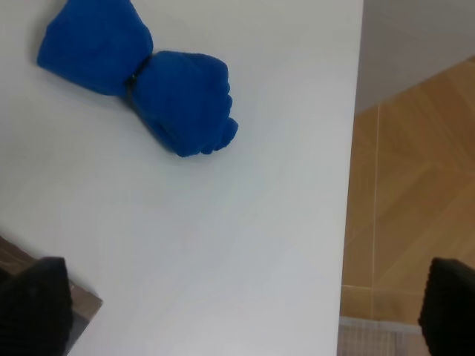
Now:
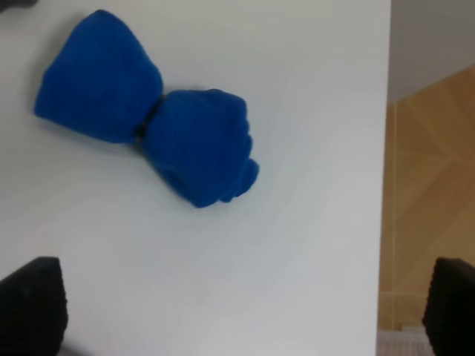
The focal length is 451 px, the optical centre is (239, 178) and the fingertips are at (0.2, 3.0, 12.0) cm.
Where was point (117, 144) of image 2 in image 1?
[110, 96]
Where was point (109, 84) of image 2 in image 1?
[104, 38]
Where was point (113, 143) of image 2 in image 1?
[106, 95]
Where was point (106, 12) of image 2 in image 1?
out of view
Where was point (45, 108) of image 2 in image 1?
[47, 57]
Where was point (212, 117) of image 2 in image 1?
[196, 75]
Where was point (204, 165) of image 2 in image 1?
[187, 116]
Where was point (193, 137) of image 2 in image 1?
[178, 90]
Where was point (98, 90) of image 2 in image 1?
[94, 42]
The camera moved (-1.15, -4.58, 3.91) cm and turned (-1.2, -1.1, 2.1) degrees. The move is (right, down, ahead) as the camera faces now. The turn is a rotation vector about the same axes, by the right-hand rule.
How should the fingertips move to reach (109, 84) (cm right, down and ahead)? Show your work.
Same point in image 1: (104, 38)
Lens distortion: small
Corrected for the turn = (104, 38) rotated by (1.2, 1.1, -2.1) degrees = (107, 33)
Shift in y = 33 − 84 = -51 px
Pixels from centre = 33 − 178 = -145 px
Depth = (focal length × move down − pixels from centre × move ahead) ÷ shift = (451 × (-4.58) − (-145) × 3.91) ÷ (-51) = (-2065.58 − (-566.95)) ÷ (-51) = -1498.63 ÷ (-51) = 29.4 cm
Right of the camera = (x − centre x) × depth ÷ focal length = (109 − 239) × 29.4 ÷ 451 = -8.5 cm
Down from the camera = (y − centre y) × depth ÷ focal length = (84 − 178) × 29.4 ÷ 451 = -6.1 cm
Offset = (right, down, depth) − fingertips = (-8.5, -6.1, 29.4) − (0.2, 3.0, 12.0) = (-8.7, -9.1, 17.4) cm
Between the fingers? no
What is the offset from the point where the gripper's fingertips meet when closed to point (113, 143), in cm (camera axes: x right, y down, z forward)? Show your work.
Same point in image 1: (106, 95)
Lens distortion: small
Corrected for the turn = (106, 95) rotated by (1.2, 1.1, -2.1) degrees = (112, 90)
Shift in y = 90 − 143 = -53 px
Pixels from centre = 90 − 178 = -88 px
Depth = (focal length × move down − pixels from centre × move ahead) ÷ shift = (451 × (-4.58) − (-88) × 3.91) ÷ (-53) = (-2065.58 − (-344.08)) ÷ (-53) = -1721.5 ÷ (-53) = 32.5 cm
Right of the camera = (x − centre x) × depth ÷ focal length = (113 − 239) × 32.5 ÷ 451 = -9.1 cm
Down from the camera = (y − centre y) × depth ÷ focal length = (143 − 178) × 32.5 ÷ 451 = -2.5 cm
Offset = (right, down, depth) − fingertips = (-9.1, -2.5, 32.5) − (0.2, 3.0, 12.0) = (-9.3, -5.5, 20.5) cm
Between the fingers? no
